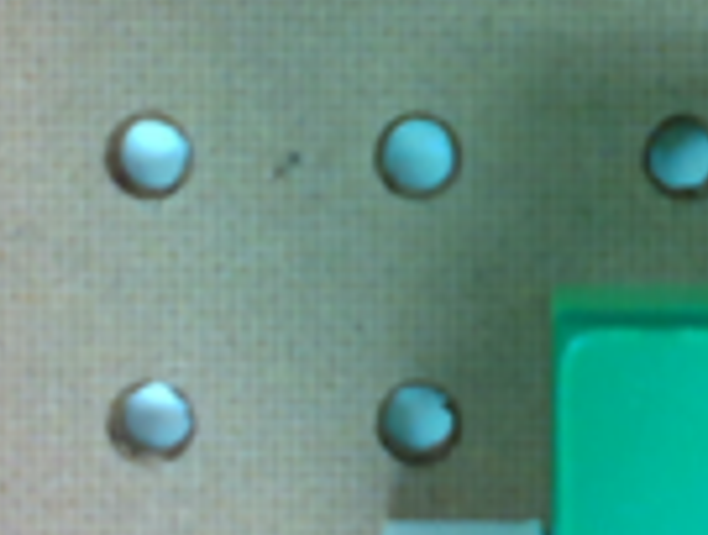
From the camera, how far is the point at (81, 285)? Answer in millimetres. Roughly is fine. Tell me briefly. It's roughly 156 mm from the lens.
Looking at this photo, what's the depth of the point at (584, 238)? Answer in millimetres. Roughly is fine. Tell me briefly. Estimated at 150 mm.
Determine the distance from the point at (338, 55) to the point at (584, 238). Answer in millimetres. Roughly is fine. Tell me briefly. Close to 29 mm.
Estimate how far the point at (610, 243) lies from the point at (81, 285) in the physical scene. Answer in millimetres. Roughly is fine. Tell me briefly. Approximately 50 mm.
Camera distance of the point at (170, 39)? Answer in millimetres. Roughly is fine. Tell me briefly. Maybe 152 mm.
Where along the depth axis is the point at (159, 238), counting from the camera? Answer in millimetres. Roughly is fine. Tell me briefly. It's about 154 mm away.
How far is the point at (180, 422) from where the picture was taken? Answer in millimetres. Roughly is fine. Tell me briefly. Approximately 157 mm.
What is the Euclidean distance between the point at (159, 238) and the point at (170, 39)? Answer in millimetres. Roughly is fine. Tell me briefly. They're about 19 mm apart.
